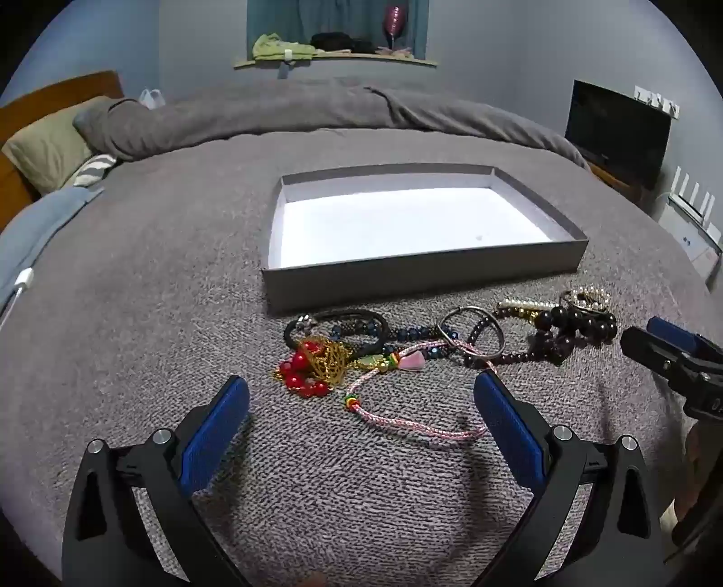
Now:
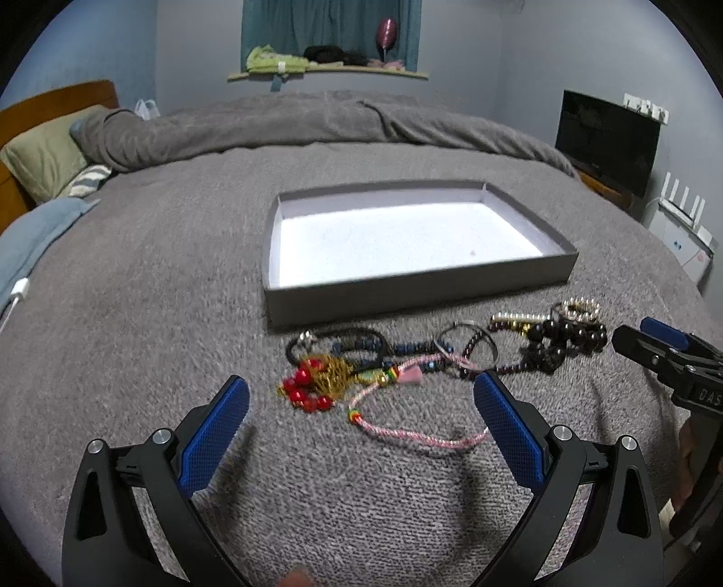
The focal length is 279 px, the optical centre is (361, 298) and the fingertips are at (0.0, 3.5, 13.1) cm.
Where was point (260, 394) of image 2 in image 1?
[256, 379]
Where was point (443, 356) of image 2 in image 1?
[447, 341]
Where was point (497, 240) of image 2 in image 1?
[505, 226]
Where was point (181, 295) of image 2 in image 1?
[182, 279]
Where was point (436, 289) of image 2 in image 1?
[441, 272]
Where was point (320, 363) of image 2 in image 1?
[318, 347]
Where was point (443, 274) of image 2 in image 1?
[447, 256]
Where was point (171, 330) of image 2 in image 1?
[169, 314]
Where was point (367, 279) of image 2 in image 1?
[368, 260]
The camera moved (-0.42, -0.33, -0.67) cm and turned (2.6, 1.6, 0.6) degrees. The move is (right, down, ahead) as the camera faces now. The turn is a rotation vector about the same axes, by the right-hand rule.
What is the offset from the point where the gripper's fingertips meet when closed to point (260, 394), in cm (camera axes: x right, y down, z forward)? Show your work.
Same point in image 1: (256, 379)
Lens distortion: small
Without the rotation = (256, 379) rotated by (-2.6, -1.6, -0.6) degrees = (246, 395)
Shift in x = 246 - 260 = -14 px
Pixels from centre = 246 - 361 = -115 px
Depth = (focal length * move right - pixels from centre * move ahead) / shift = (279 * (-0.42) - (-115) * (-0.67)) / (-14) = (-117.18 - 77.05) / (-14) = -194.23 / (-14) = 13.9 cm
Right of the camera: about -5.5 cm
Down from the camera: about 5.3 cm
From the fingertips = (right, down, depth) - fingertips = (-5.5, 5.3, 13.9) - (0.0, 3.5, 13.1) = (-5.5, 1.8, 0.8) cm
Is that point where the fingertips would close? no
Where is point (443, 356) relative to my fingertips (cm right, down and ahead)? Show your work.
Same point in image 1: (447, 341)
Lens distortion: small
Without the rotation = (447, 341) rotated by (-2.6, -1.6, -0.6) degrees = (440, 353)
Shift in x = 440 - 443 = -3 px, too small to triangulate
Depth by eye: about 16.6 cm
Right of the camera: about 5.1 cm
Down from the camera: about 3.6 cm
From the fingertips = (right, down, depth) - fingertips = (5.1, 3.6, 16.6) - (0.0, 3.5, 13.1) = (5.1, 0.1, 3.5) cm
Is that point where the fingertips would close? no
